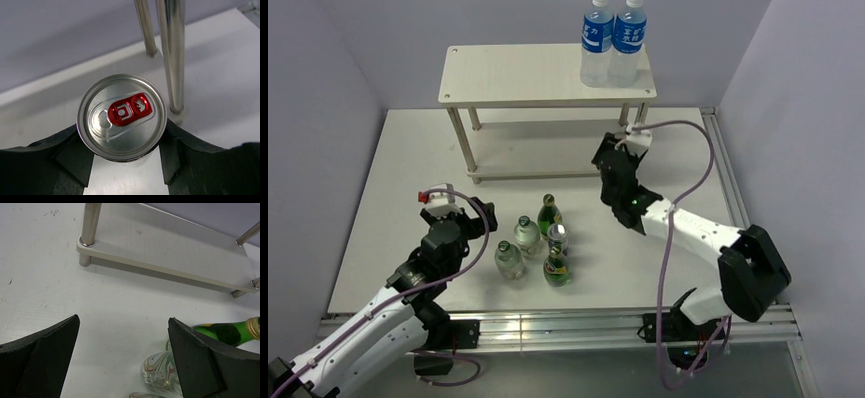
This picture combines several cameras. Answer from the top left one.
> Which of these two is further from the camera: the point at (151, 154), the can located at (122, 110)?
point at (151, 154)
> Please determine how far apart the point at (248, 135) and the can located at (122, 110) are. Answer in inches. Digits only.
12.6
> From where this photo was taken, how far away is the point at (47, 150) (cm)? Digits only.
6.1
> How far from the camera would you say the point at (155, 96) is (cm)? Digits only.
9.7
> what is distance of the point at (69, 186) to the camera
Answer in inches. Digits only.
3.3
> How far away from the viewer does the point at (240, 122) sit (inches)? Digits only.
12.6
